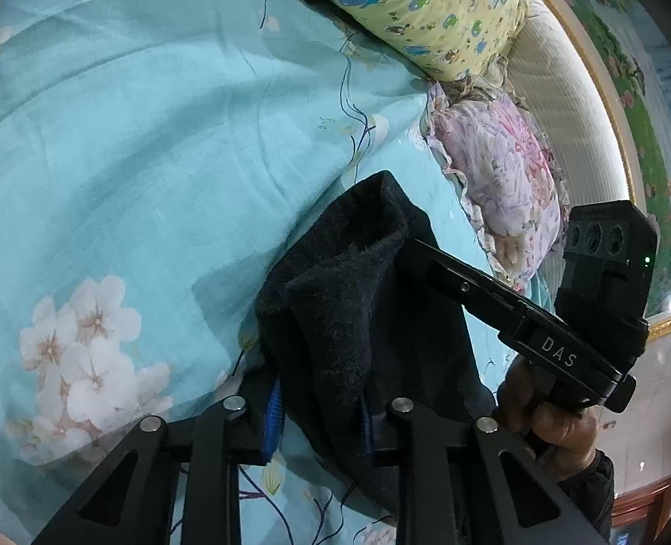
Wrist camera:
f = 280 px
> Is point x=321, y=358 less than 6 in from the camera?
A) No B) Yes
B
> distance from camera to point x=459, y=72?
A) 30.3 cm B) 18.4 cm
A
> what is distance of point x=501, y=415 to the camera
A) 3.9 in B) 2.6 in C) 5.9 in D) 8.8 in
C
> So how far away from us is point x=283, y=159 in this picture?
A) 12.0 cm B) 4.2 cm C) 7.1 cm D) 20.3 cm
A
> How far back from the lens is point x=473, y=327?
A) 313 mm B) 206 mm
A
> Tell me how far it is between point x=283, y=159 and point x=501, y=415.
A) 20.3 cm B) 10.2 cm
A
